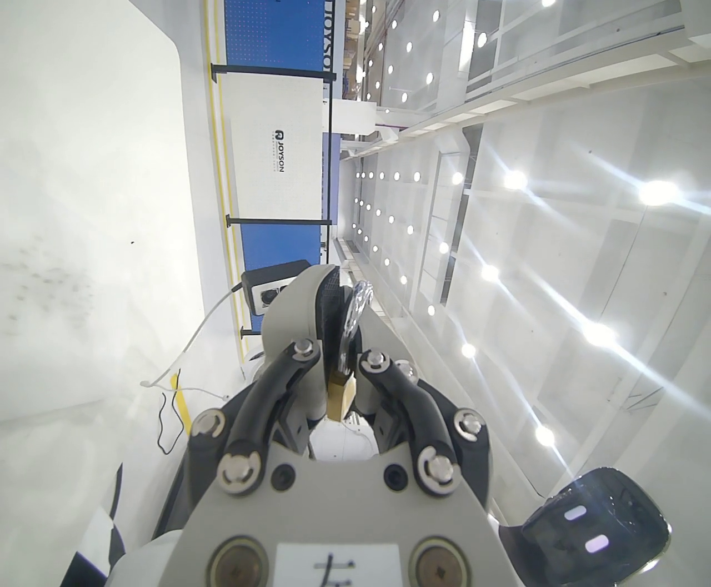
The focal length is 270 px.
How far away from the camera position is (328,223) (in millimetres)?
3045

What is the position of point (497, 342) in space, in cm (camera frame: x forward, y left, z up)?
(629.5, -365.6, -117.0)

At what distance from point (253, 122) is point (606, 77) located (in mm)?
5020

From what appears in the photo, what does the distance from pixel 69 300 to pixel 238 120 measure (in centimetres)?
297.3

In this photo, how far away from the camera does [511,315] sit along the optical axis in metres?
5.905

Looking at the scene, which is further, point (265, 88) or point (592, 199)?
point (592, 199)

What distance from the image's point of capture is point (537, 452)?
223.45 inches

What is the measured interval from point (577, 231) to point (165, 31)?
19.819ft

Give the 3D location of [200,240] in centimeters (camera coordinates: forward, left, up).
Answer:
(233.9, 129.5, 47.2)

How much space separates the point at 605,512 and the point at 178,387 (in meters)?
2.255

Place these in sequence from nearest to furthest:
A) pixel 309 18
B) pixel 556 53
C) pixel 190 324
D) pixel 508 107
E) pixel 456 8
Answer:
pixel 190 324
pixel 309 18
pixel 556 53
pixel 508 107
pixel 456 8

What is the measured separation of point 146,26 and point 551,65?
6461 millimetres

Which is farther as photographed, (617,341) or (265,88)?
(617,341)

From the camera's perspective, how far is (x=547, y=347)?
17.239 feet

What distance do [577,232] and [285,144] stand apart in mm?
5067

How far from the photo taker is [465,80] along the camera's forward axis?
6.047 metres

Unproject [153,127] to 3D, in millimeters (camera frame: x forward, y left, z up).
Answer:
(396, 303, 261)

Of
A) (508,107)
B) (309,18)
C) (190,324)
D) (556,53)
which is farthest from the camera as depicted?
(508,107)

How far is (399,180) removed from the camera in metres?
8.772

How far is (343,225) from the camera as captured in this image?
984.4cm

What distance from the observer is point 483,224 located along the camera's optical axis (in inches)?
244.55

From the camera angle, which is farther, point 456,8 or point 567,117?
point 456,8

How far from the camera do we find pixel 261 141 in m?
2.659
